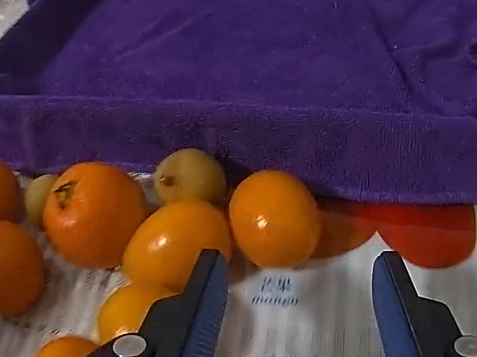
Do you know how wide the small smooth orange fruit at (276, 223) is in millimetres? 32 mm.
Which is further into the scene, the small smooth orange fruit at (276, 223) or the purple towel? The purple towel.
